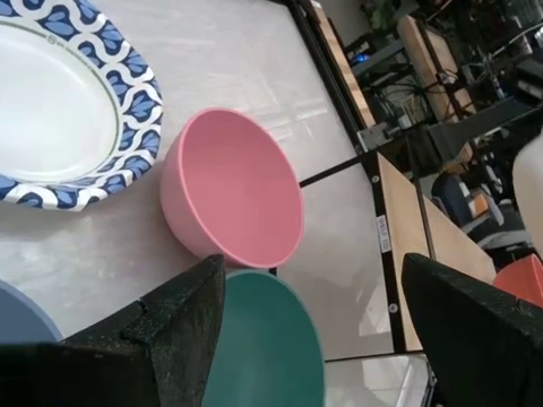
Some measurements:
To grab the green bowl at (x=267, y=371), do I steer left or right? Left, judging by the image.
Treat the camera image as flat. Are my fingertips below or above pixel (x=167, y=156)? In the camera image, the fingertips are below pixel (x=167, y=156).
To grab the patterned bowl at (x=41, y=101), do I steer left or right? Left, judging by the image.
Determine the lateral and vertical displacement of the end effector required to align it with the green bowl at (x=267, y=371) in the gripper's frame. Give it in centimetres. The gripper should go 2.4 centimetres to the left and 20.3 centimetres down.
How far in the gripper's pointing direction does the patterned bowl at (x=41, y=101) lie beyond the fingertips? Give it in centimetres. 20.4 centimetres more.
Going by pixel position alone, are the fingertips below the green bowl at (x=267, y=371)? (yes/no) No.
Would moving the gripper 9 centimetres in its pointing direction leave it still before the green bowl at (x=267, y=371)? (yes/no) yes
